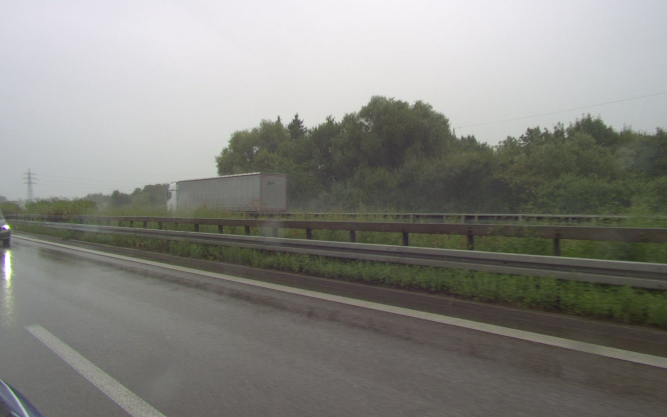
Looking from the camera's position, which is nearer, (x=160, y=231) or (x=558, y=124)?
(x=160, y=231)

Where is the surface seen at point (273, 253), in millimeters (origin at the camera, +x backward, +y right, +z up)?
(-10043, -1439, -1060)

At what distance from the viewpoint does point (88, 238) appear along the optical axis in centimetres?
1861

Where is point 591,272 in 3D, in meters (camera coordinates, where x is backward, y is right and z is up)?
(-5.34, 3.41, -0.83)

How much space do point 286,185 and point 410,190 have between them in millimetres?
10679

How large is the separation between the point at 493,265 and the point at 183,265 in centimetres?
919

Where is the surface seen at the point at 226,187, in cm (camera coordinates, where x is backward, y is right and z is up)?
(-3516, -905, 175)

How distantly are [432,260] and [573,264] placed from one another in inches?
83.3

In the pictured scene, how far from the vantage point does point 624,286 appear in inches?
197

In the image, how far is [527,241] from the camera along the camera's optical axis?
6.01 meters

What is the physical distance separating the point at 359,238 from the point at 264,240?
2.38 metres

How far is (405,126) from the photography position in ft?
149

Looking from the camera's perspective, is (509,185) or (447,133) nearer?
(509,185)

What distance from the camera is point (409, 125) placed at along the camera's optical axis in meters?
45.2

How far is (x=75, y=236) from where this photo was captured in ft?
69.9

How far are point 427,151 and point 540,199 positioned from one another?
21321 millimetres

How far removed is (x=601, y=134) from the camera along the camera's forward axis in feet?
158

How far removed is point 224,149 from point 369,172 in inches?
1188

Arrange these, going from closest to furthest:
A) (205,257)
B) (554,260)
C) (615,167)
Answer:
(554,260), (205,257), (615,167)

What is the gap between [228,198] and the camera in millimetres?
34722

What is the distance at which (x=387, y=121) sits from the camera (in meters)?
46.0

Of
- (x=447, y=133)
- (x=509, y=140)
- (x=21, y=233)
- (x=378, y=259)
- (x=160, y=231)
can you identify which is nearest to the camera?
(x=378, y=259)

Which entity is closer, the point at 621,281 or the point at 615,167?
the point at 621,281
